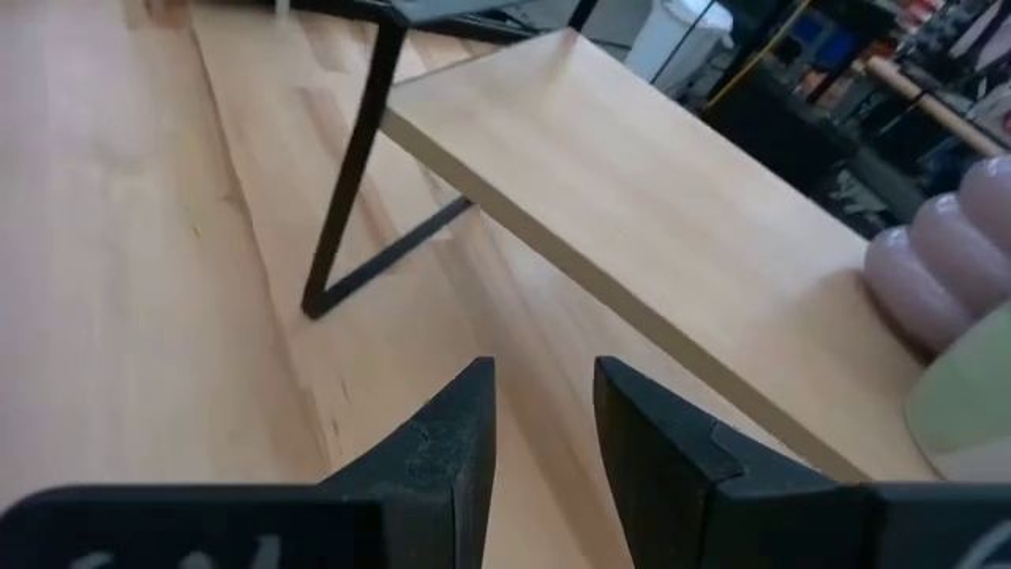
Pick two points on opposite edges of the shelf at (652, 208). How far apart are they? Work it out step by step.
Actual size ≈ 24.6 cm
Opposite edges: (463, 61), (902, 403)
Size in pixels = √((902 − 463)² + (403 − 61)²) = 556 px
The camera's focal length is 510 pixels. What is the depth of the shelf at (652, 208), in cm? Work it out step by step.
Depth = focal length × actual size ÷ size in pixels = 510 × 24.6 ÷ 556 = 22.6 cm
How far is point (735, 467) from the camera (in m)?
0.062
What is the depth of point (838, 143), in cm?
223.1
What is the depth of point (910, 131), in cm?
221.6
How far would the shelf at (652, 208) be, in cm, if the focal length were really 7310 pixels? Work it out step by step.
Depth = focal length × actual size ÷ size in pixels = 7310 × 24.6 ÷ 556 = 323.4 cm
